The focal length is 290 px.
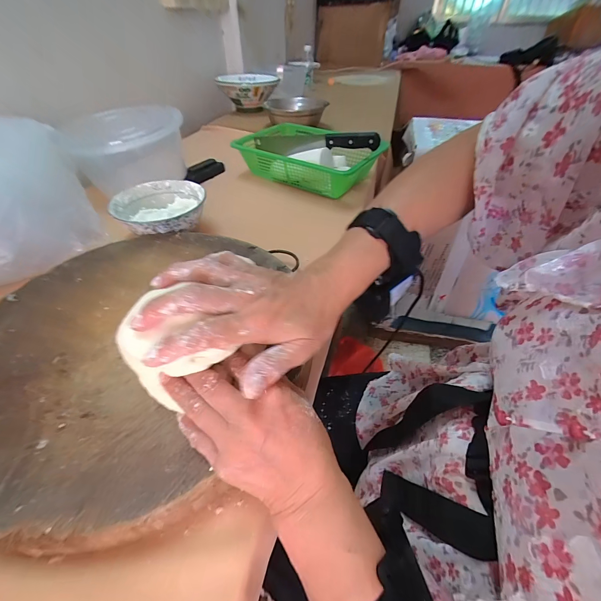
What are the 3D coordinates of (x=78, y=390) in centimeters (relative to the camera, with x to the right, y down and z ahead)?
(-19.7, 8.0, 25.4)

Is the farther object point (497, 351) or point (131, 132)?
point (131, 132)

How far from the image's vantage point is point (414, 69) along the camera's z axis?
1835 millimetres

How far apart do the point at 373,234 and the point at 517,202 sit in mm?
110

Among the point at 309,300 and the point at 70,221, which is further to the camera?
the point at 70,221

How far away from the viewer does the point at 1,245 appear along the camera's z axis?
0.369 m

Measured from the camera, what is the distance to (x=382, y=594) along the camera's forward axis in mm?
161

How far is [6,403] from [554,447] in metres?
0.401

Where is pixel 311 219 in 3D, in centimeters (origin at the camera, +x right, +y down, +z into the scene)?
(2.3, -17.3, 60.8)

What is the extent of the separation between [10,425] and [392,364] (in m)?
0.456

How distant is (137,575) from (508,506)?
245 mm

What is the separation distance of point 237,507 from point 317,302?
6.93 inches

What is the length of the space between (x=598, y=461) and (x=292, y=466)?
16.2cm

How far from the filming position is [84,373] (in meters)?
0.266

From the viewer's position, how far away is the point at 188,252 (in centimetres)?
40.7

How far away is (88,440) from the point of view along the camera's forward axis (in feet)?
0.736

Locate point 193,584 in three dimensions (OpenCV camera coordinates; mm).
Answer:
(-73, 193, 195)

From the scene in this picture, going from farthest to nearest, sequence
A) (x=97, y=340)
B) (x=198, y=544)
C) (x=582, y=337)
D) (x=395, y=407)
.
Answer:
(x=395, y=407) → (x=97, y=340) → (x=198, y=544) → (x=582, y=337)

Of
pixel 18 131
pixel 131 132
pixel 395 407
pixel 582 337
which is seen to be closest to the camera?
pixel 582 337

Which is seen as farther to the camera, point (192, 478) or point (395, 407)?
point (395, 407)

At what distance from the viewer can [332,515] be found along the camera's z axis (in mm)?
183

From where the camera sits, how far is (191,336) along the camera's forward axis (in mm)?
186

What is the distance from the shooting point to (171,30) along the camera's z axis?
3.167ft
